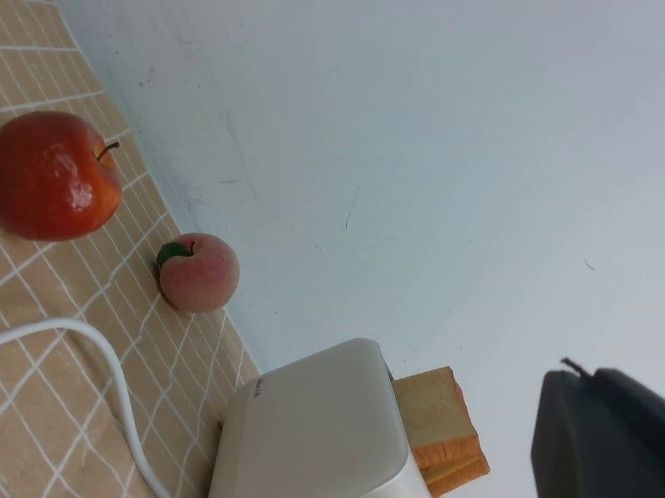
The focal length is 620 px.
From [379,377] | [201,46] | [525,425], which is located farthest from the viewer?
[525,425]

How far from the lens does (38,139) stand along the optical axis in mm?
360

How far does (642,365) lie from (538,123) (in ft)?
1.175

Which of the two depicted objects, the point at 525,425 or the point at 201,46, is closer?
the point at 201,46

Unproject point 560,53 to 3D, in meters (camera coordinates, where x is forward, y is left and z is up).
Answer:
(0.689, -0.250, 0.215)

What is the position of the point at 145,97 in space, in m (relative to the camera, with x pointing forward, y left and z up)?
(0.703, 0.207, 0.168)

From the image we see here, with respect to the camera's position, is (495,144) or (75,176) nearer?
(75,176)

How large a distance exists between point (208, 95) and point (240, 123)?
0.045 m

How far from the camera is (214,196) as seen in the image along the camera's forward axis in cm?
74.1

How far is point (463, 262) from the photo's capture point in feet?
2.523

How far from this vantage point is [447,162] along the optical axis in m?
0.730

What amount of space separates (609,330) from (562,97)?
0.308 m

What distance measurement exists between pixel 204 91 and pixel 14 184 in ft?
1.228

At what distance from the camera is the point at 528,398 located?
832mm

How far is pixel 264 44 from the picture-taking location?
68.7cm

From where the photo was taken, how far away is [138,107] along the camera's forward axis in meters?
0.706

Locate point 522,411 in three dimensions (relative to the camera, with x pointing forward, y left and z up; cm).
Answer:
(83.9, -25.6, -21.9)

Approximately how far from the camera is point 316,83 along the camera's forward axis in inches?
27.62

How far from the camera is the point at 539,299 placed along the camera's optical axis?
78.5cm

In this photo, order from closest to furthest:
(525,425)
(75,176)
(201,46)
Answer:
1. (75,176)
2. (201,46)
3. (525,425)

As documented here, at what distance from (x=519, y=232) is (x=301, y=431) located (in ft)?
1.299

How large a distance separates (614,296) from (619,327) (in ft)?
0.151
